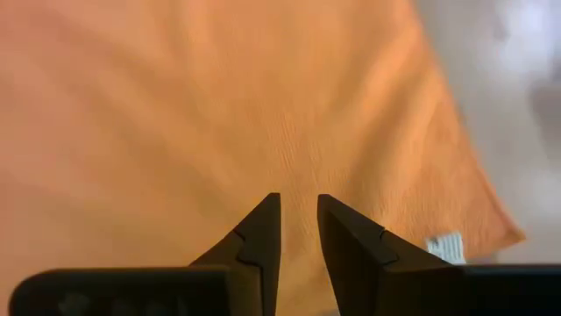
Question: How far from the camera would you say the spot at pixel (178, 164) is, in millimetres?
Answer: 146mm

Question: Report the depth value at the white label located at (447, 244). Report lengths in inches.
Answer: 5.8in

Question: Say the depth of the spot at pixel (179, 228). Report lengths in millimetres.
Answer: 138mm

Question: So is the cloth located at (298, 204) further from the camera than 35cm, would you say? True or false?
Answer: false

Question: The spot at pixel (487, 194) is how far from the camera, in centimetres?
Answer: 15.5cm

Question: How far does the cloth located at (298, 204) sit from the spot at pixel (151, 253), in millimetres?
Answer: 75mm

